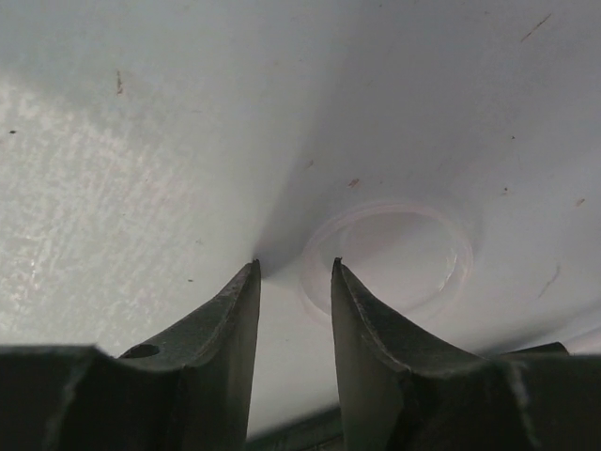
depth of point [36, 94]: 11.0 centimetres
depth of point [351, 403]: 9.1 centimetres
depth of point [374, 101]: 11.9 centimetres
depth of point [348, 403]: 9.6 centimetres
depth of point [176, 139]: 12.1 centimetres
